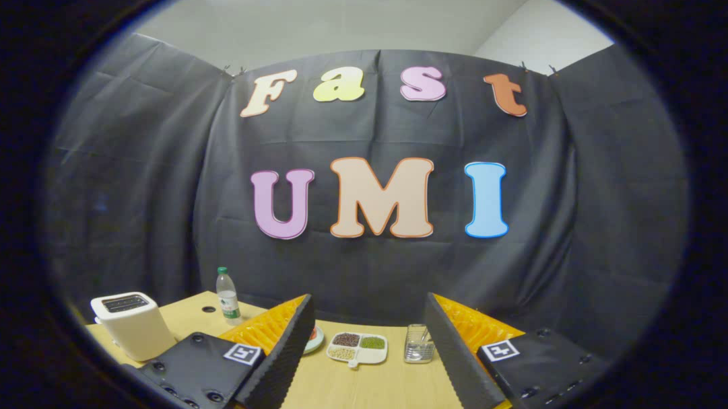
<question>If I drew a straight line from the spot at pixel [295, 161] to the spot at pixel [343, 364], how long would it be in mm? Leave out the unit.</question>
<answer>817</answer>
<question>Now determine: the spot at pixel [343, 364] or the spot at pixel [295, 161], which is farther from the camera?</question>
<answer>spot at pixel [295, 161]</answer>
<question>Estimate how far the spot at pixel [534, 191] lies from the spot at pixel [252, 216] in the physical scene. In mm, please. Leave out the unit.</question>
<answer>1130</answer>
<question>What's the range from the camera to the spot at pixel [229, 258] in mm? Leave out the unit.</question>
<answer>843</answer>
